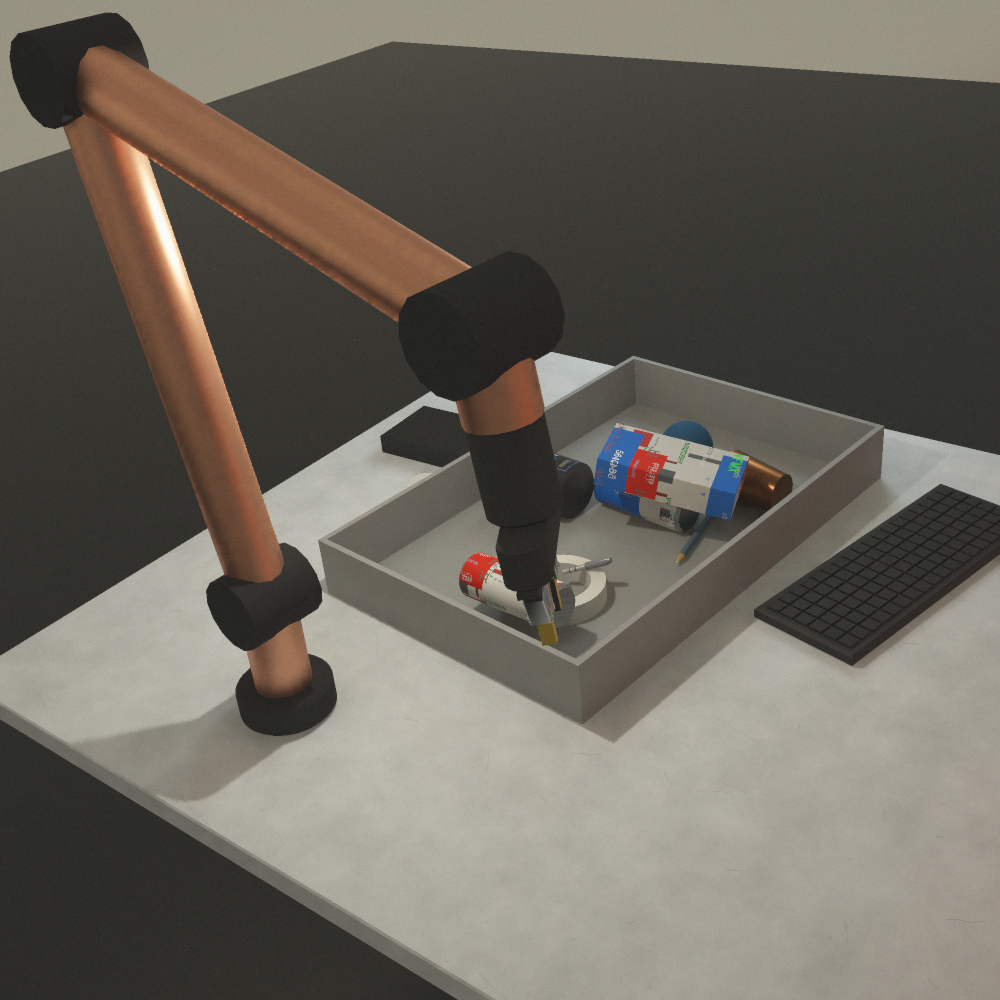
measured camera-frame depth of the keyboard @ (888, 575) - 1.45 m
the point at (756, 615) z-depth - 1.43 m
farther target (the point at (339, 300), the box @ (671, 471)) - The point at (339, 300)
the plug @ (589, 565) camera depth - 1.49 m
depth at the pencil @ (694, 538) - 1.56 m
